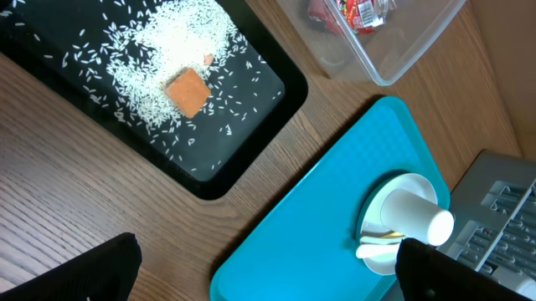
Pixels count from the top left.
### How far should the jaws open to grab the orange cube located at (188, 91)?
3.8 centimeters.

### dist the black tray located at (224, 154) to the orange cube located at (188, 91)?
8.9 centimeters.

### the depth at the orange cube located at (188, 91)?
28.5 centimeters.

